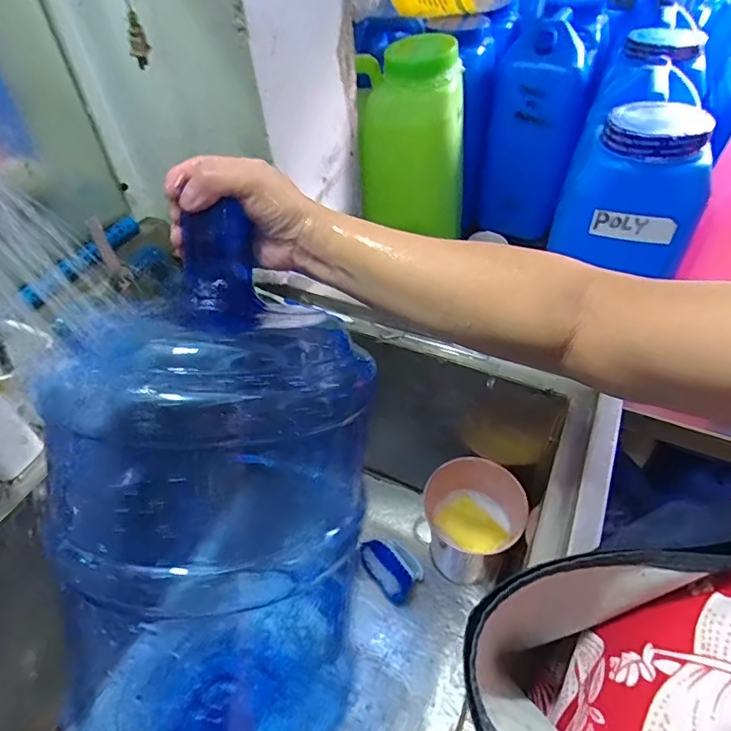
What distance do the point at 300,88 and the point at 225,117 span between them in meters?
0.11

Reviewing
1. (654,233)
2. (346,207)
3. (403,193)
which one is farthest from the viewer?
(403,193)

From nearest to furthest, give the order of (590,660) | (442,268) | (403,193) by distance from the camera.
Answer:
(590,660), (442,268), (403,193)

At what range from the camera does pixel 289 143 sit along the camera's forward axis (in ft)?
2.18

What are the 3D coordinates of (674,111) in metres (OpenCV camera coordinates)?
(0.392, -0.322, 0.626)

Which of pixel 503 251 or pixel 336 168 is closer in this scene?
pixel 503 251

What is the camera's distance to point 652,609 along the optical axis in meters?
0.23

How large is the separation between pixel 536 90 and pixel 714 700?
1017mm

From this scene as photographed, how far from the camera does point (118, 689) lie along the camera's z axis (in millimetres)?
429

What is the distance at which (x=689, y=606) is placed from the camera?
21.8cm

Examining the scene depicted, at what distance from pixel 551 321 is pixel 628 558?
0.16m

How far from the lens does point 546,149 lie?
963 mm

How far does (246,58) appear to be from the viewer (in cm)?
55.0

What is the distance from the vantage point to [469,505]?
0.78 meters

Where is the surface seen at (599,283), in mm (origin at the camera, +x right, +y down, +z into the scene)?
(159, -56, 335)

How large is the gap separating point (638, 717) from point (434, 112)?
33.35 inches

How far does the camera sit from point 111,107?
67.4 centimetres

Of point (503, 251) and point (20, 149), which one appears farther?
point (20, 149)

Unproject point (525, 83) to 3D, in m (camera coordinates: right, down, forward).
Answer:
(0.305, -0.539, 0.944)

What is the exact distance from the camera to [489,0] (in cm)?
99.4

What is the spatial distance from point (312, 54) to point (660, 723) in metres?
0.74

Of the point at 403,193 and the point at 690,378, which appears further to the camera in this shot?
the point at 403,193

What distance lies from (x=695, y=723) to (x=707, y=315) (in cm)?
18.4
